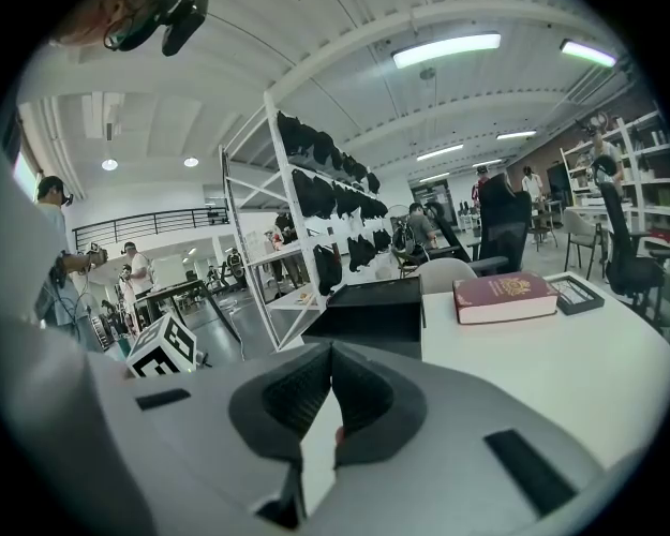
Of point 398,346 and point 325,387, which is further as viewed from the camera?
point 398,346

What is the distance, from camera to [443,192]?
401.3 centimetres

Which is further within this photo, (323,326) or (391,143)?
(391,143)

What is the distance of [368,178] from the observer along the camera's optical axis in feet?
6.232

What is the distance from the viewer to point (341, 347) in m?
0.096

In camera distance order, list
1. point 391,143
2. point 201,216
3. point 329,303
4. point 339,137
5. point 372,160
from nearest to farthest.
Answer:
point 329,303, point 339,137, point 391,143, point 372,160, point 201,216

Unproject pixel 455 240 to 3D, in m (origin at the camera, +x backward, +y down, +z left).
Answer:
(-1.088, -0.209, -0.938)

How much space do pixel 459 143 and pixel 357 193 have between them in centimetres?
441.1

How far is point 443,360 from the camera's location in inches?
8.51

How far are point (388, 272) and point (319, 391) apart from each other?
9.629 feet

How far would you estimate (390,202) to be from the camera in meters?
4.546

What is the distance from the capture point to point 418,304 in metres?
0.310

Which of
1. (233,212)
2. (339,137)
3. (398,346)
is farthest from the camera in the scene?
(339,137)

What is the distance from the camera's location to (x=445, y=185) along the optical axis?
3977 millimetres

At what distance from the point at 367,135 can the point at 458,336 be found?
346.3 cm

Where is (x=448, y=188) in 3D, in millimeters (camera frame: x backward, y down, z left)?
(-3983, -2383, -3428)

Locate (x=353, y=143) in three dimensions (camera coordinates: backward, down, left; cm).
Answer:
(-265.8, -242.6, -36.3)

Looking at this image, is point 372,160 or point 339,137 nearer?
point 339,137

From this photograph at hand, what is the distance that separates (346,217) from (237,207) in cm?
84.7

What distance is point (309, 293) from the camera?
40.86 inches

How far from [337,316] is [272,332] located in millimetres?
937

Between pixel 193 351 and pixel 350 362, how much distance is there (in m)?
0.215

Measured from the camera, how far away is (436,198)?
13.444 ft
